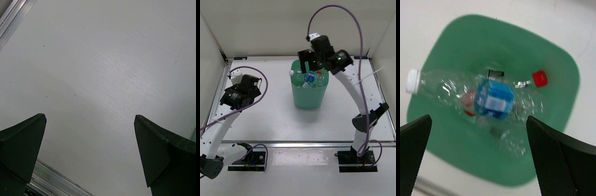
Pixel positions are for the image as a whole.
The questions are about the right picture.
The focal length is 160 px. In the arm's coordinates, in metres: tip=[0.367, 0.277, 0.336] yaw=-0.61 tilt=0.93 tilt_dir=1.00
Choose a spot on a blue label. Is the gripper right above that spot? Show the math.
Blue label: at (493, 98)
Going straight down, the gripper lands at: (485, 113)
Gap right in the image ≈ 0.014 m
Gap up in the image ≈ 0.024 m
Image right, in the arm's axes = (cos(yaw), sin(yaw)) = (cos(-0.61), sin(-0.61)) = (0.820, -0.573)
Image up, in the arm's axes = (-sin(yaw), cos(yaw)) = (0.573, 0.820)
Move = gap right × image right + gap up × image up = 0.014 × (0.820, -0.573) + 0.024 × (0.573, 0.820) = (0.025, 0.012) m
Target = tip + move = (0.367, 0.277) + (0.025, 0.012) = (0.392, 0.289) m
Length of the move = √(0.025² + 0.012²) = 0.028 m
Lined up (within 0.02 m)? 0.028 ≥ 0.02, so no
